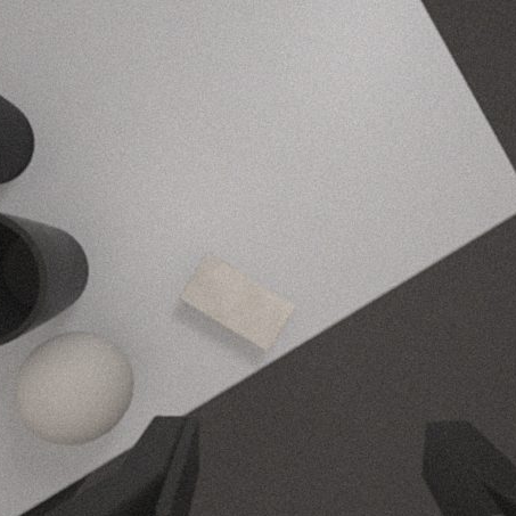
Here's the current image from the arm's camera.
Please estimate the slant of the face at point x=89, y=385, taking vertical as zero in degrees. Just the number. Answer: 53
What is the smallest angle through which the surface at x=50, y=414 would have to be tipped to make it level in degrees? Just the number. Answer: 8
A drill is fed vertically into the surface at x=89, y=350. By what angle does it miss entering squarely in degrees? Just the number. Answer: 64
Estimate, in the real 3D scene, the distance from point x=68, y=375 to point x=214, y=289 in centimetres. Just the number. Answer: 10.8
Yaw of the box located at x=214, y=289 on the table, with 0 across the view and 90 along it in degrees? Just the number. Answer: 32
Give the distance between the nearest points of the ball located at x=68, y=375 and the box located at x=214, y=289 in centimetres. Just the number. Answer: 5.2
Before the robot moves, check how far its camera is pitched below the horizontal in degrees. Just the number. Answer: 88
